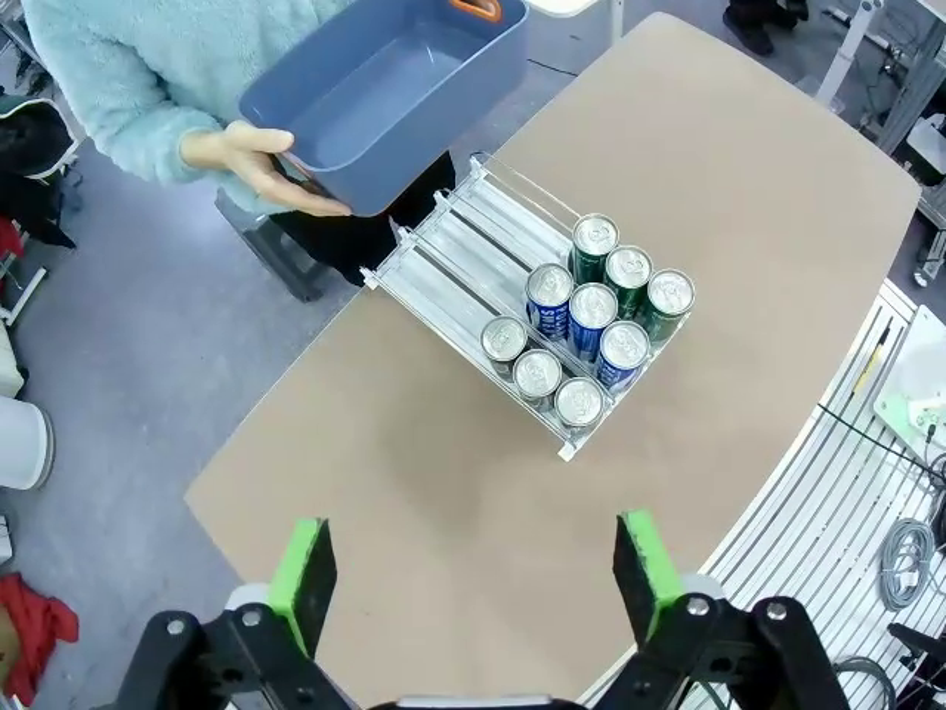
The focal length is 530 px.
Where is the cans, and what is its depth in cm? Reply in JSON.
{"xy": [586, 335], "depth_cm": 56.5}
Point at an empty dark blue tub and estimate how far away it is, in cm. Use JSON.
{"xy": [389, 90], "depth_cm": 55.3}
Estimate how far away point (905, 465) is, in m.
0.680
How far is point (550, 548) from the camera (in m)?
0.625
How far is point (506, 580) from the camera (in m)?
0.623
